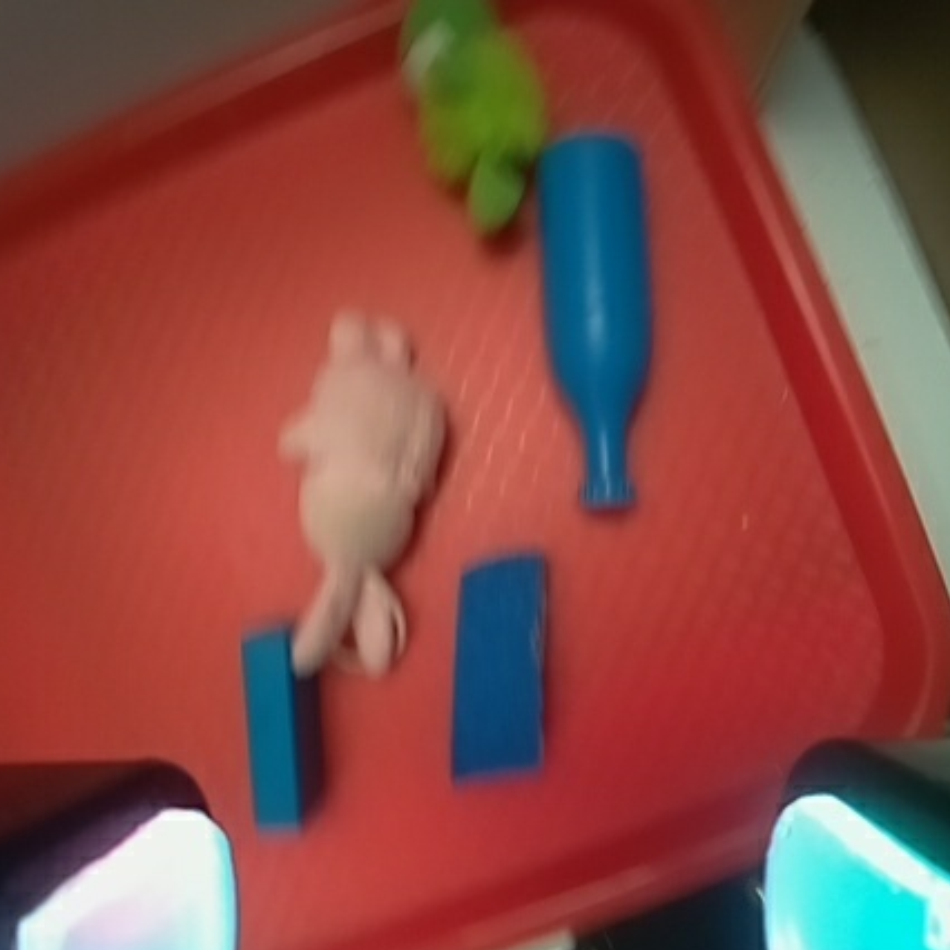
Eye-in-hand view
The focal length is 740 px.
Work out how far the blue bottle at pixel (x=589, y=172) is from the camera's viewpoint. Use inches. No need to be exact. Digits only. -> 9
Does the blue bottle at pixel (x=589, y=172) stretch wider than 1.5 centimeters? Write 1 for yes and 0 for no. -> 1
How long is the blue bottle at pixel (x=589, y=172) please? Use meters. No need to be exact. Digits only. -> 0.11
